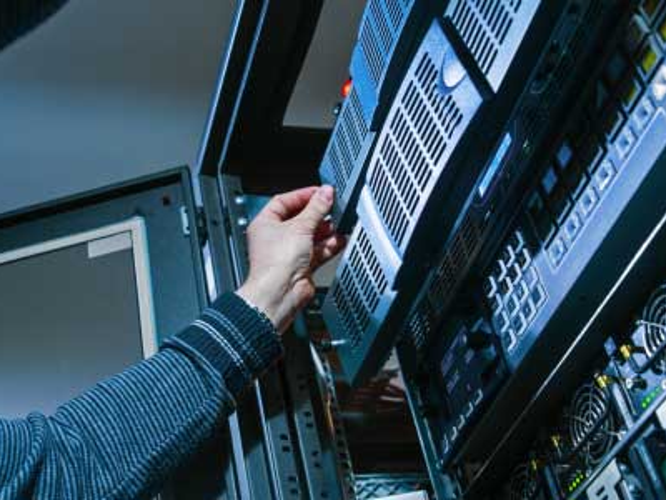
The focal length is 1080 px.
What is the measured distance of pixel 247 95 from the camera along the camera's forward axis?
1562mm

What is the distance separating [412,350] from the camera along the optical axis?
1.39 meters

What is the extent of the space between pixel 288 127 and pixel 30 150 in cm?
161

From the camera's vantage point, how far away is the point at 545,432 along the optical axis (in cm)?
116

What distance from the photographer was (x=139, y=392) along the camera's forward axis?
4.35 ft

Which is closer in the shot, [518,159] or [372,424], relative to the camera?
[518,159]

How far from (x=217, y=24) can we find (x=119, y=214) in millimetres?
1483

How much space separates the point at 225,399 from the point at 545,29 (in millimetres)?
625

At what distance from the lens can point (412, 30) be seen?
1126 millimetres

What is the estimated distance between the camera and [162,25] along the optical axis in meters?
2.93

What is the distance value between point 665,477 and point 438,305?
419 millimetres

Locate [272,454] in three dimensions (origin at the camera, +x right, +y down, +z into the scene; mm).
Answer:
(-76, 255, 1355)

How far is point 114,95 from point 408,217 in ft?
6.87

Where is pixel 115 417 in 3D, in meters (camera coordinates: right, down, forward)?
(-0.26, 0.20, 1.31)

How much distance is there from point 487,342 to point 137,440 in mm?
440

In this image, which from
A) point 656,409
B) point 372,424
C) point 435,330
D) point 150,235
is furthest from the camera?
point 372,424

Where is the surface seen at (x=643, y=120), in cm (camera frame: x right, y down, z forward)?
(24, -10, 85)

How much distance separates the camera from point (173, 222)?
5.14 ft

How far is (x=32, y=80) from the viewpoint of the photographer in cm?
300

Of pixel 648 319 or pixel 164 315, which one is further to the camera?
pixel 164 315

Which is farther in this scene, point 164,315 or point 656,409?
point 164,315

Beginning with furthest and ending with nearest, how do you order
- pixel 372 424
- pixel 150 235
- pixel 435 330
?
pixel 372 424
pixel 150 235
pixel 435 330

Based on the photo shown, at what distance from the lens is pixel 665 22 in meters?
0.84
